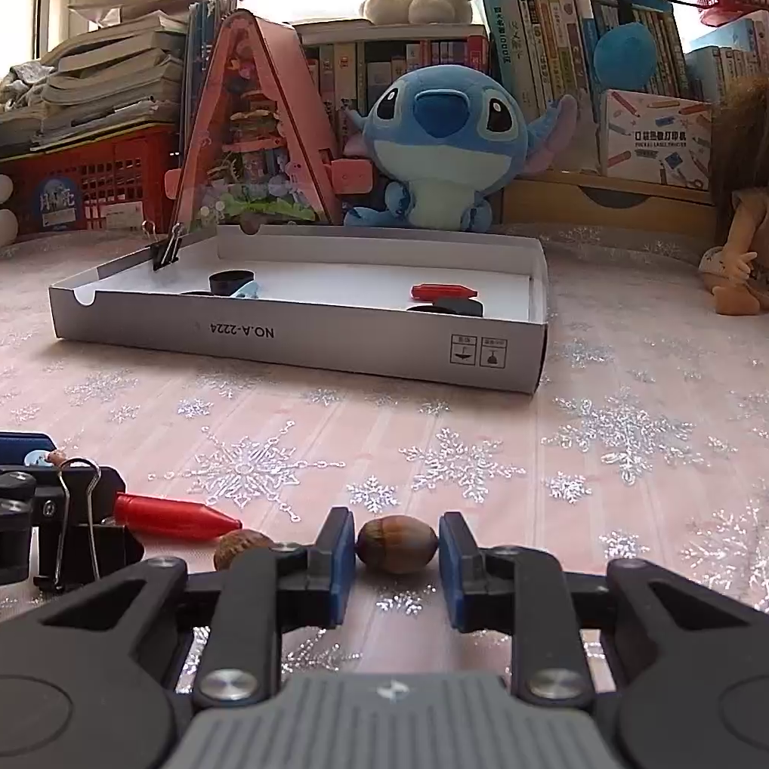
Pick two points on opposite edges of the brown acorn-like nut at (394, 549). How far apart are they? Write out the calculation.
Actual span: about 1.7 cm
Endpoints: (389, 572), (403, 515)
Apparent span = sqrt((403 - 389)^2 + (572 - 515)^2) = 59 px
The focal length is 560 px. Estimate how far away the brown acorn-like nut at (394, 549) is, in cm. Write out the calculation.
Depth = focal length * actual span / apparent span = 560 * 1.7 / 59 = 16.1 cm
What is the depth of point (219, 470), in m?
0.203
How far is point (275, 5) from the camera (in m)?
0.672
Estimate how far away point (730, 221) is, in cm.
45.7
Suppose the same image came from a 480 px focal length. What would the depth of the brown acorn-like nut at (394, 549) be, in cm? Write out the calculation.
Depth = focal length * actual span / apparent span = 480 * 1.7 / 59 = 13.8 cm
